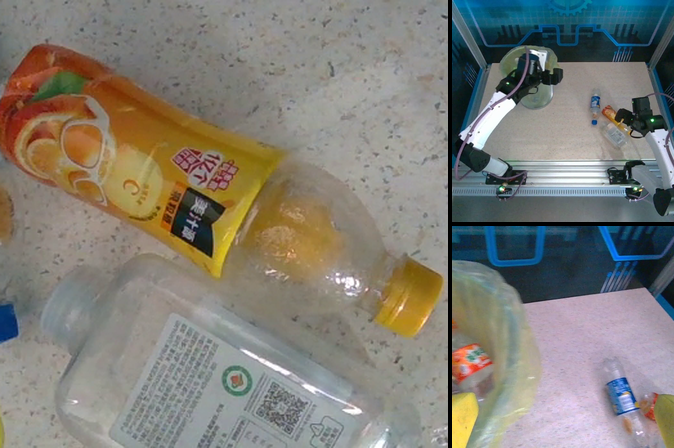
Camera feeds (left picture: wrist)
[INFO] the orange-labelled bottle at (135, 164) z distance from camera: 0.206 metres
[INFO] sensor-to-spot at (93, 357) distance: 0.213 metres
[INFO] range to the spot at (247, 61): 0.258 metres
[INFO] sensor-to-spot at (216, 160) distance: 0.200 metres
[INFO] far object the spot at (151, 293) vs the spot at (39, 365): The spot at (39, 365)
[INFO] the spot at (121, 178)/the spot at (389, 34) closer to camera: The spot at (121, 178)
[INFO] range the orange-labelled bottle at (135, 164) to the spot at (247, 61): 0.092 metres
